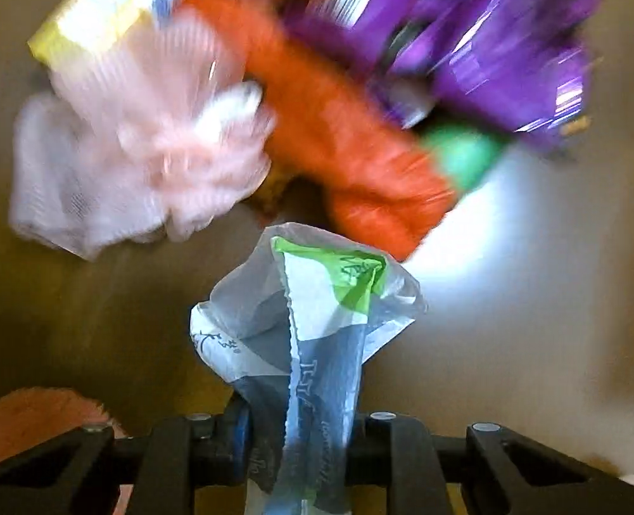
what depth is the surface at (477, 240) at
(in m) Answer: Depth: 0.280 metres.
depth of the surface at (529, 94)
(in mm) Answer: Maybe 206 millimetres.
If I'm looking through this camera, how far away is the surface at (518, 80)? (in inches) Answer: Looks like 8.1 inches.
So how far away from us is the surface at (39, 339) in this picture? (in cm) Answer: Approximately 24.0 centimetres.
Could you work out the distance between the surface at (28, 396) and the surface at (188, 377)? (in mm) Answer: It's about 96 millimetres.
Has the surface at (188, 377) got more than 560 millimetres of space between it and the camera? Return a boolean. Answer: False
